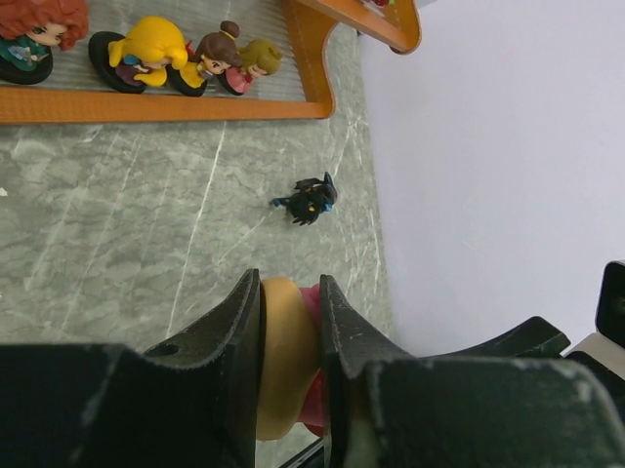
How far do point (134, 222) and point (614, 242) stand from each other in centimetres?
65.8

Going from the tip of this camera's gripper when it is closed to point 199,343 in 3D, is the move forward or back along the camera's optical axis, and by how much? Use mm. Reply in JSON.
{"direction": "back", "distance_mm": 71}

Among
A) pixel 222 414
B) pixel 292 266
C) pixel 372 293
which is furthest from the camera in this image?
pixel 372 293

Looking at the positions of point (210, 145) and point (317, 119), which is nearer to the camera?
point (210, 145)

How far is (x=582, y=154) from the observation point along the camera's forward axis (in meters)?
0.597

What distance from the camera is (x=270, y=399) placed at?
89mm

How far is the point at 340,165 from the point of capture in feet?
2.018

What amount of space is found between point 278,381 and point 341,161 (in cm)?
53.9

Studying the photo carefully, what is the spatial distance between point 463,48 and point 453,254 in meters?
0.383

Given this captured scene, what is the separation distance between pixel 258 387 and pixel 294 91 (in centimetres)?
51.4

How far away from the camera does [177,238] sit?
0.329 metres

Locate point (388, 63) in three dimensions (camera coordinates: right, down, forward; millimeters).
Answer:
(158, -355, 780)

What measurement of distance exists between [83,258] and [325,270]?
12.63 inches

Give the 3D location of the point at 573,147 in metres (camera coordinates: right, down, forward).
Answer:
(0.419, -0.142, 0.603)

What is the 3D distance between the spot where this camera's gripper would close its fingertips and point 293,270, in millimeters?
316

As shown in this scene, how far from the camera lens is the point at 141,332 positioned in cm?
28.8

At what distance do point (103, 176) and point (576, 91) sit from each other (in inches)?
27.08

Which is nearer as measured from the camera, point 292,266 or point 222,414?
point 222,414

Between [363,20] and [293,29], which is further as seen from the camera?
[293,29]

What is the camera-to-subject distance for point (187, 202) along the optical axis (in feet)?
1.128

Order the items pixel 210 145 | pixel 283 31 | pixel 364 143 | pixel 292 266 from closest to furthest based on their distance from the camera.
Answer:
pixel 210 145
pixel 292 266
pixel 283 31
pixel 364 143

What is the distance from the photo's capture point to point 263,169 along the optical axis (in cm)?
44.4

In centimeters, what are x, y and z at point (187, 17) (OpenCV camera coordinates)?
(-12.3, -21.9, 37.7)

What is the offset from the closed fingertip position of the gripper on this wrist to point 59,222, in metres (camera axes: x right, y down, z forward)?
(-0.161, -0.027, 0.102)

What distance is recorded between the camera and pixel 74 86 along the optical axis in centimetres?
26.2

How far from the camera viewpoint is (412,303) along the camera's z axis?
738 mm

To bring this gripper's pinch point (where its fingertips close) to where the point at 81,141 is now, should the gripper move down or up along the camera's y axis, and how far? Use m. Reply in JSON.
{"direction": "up", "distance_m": 0.086}
